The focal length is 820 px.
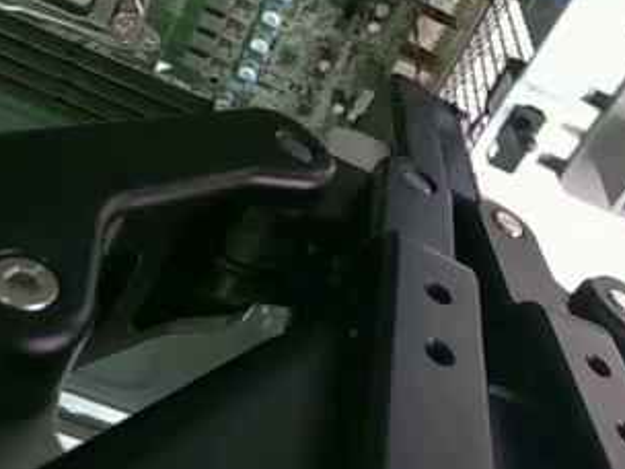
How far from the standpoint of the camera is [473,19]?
30.9 cm

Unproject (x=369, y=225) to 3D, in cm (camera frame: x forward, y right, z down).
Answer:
(11.2, 0.8, -0.1)

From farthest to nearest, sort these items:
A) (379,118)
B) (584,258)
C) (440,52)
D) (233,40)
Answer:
(584,258) > (233,40) > (440,52) > (379,118)

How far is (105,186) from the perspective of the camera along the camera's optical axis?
0.299 feet

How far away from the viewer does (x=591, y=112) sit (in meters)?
0.38

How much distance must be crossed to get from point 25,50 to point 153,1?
6.6 centimetres

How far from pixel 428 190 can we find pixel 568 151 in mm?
292

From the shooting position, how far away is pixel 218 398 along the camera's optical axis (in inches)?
3.12

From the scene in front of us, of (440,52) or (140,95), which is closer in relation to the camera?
(440,52)

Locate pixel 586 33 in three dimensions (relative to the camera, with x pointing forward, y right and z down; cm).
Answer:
(18.5, 6.5, -4.7)

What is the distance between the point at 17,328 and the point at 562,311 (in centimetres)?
7.4

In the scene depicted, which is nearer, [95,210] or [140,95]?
[95,210]

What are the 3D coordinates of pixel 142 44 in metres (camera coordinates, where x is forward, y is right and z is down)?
(0.361, -0.075, -0.085)

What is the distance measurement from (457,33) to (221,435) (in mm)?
278

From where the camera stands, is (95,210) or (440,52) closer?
(95,210)

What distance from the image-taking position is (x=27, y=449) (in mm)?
75

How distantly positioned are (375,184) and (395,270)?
3.0 cm

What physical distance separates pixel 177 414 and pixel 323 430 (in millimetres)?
15

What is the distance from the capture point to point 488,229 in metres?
0.12

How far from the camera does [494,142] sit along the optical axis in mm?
205

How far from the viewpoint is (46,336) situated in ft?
0.24

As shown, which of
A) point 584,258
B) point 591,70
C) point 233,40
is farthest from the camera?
point 584,258

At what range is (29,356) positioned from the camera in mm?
71
